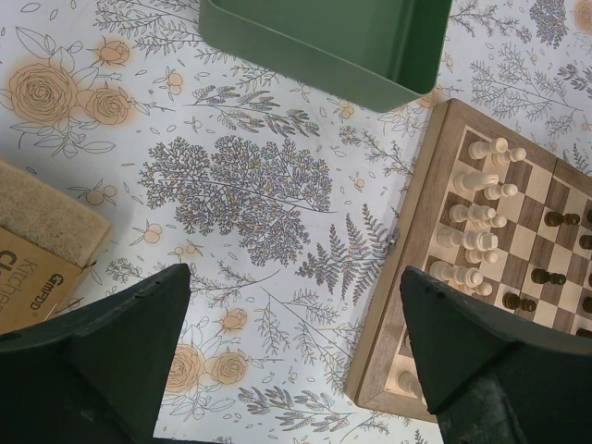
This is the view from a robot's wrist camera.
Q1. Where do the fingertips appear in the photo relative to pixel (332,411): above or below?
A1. In the photo, the fingertips are above pixel (332,411).

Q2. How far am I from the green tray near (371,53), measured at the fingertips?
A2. Distance is 0.256 m.

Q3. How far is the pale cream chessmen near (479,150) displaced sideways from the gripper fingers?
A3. Maybe 0.168 m to the right.

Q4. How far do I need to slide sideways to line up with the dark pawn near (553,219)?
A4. Something like 0.264 m to the right.

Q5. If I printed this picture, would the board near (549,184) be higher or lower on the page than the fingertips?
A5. In the picture, the board near (549,184) appears higher than the fingertips.

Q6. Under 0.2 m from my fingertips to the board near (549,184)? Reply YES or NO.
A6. NO

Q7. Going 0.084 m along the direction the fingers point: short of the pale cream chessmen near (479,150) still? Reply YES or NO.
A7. YES

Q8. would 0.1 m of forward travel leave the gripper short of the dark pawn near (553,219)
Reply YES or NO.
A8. YES

